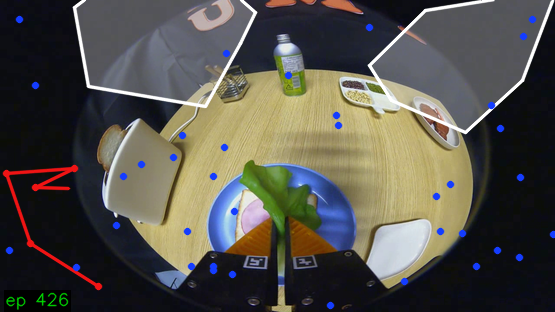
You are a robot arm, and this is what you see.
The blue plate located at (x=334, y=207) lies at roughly 17.3 cm from the camera.
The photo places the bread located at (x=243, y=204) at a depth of 19.1 cm.
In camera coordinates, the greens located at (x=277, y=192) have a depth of 15.9 cm.
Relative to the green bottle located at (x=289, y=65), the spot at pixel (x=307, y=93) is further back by 9.7 cm.
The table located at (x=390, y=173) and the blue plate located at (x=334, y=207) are 12.8 cm apart.
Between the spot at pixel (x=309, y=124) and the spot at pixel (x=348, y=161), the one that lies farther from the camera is the spot at pixel (x=309, y=124).
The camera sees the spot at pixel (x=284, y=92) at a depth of 33.6 cm.
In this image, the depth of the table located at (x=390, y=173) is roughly 19.2 cm.
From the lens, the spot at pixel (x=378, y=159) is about 21.0 cm away.
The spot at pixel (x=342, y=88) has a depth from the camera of 29.9 cm.
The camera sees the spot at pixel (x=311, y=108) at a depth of 30.2 cm.
